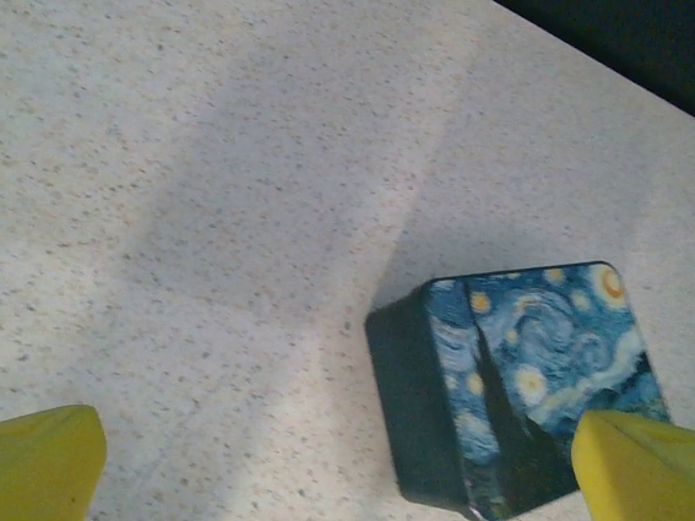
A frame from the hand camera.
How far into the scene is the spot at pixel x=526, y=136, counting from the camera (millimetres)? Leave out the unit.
472
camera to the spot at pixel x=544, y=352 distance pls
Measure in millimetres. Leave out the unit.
288
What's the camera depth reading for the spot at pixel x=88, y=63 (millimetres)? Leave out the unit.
302
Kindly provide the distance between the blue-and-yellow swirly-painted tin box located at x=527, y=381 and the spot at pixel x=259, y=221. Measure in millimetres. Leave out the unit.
193
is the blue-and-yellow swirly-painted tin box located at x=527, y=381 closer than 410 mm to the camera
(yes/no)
yes
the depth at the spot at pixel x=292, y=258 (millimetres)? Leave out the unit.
320
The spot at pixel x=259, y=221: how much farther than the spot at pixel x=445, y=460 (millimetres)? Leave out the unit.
66
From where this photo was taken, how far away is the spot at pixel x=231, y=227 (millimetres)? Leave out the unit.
308
